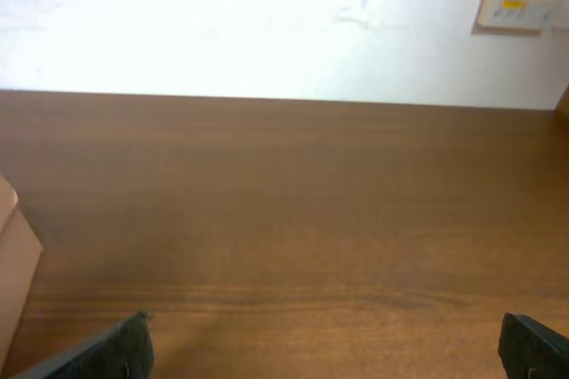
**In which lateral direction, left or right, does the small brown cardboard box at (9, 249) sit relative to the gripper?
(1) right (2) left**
(2)

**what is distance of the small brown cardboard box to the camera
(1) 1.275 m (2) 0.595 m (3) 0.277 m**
(3)

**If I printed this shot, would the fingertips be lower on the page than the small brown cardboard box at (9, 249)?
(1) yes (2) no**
(1)

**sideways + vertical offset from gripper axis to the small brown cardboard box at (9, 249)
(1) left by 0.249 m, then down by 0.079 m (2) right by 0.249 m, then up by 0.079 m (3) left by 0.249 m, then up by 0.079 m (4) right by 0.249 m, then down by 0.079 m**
(1)

